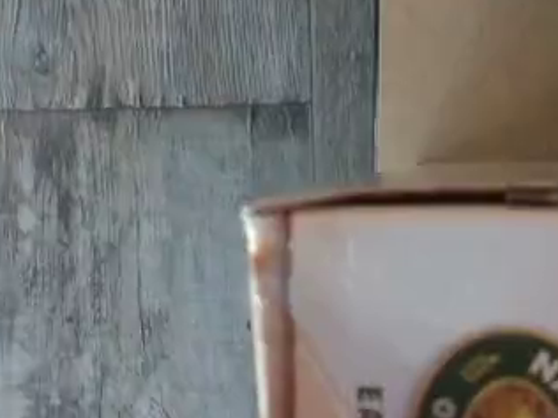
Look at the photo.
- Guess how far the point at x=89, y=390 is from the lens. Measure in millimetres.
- Roughly 398 mm from the viewpoint.
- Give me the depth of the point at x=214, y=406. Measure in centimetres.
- I'd estimate 39.4 cm.
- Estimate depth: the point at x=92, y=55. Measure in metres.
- Roughly 0.394 m.
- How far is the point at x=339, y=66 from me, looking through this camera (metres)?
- Close to 0.385 m.
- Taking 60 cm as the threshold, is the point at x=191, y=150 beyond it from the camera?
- No
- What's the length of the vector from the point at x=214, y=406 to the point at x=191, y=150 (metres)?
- Straight line: 0.094 m.
